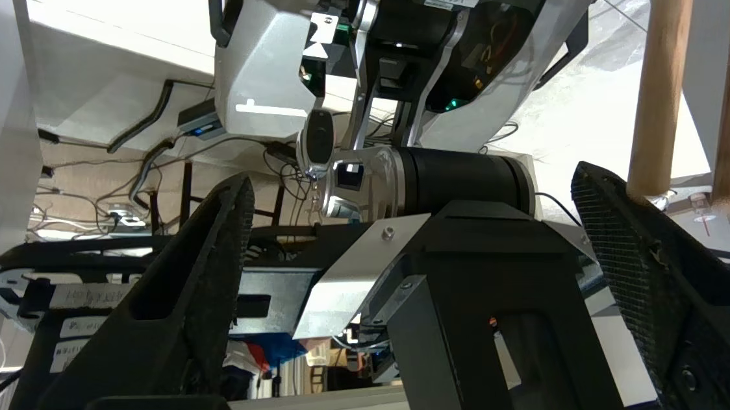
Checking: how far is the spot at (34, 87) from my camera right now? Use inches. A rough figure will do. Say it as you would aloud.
forty-two inches
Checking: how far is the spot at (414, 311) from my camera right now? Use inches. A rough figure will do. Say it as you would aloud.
fifteen inches
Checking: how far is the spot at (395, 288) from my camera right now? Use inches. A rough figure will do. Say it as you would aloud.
fifteen inches
